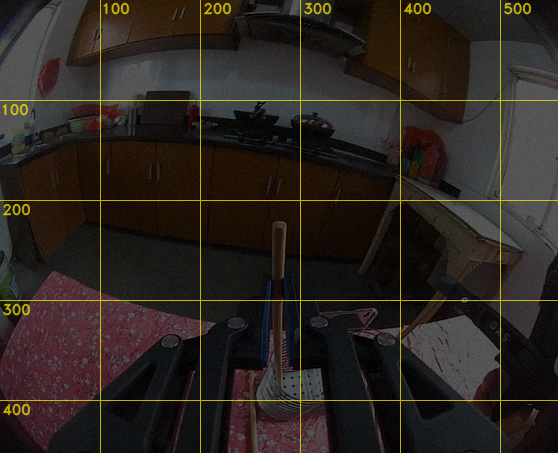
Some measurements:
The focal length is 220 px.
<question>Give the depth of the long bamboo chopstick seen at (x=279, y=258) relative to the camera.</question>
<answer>11cm</answer>
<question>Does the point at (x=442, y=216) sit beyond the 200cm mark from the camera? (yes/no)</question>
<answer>No</answer>
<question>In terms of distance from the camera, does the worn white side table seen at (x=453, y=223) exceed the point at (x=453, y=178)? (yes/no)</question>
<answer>No</answer>
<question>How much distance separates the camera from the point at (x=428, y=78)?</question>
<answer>106cm</answer>
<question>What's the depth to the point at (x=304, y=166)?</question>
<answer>121cm</answer>
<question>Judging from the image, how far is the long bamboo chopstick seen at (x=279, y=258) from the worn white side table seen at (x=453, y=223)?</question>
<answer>99cm</answer>
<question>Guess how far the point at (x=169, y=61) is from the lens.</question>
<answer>122cm</answer>
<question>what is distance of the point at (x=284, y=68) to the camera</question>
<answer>136cm</answer>
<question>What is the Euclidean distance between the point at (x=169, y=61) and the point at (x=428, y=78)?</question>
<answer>209cm</answer>
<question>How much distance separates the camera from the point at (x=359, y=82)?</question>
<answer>142cm</answer>
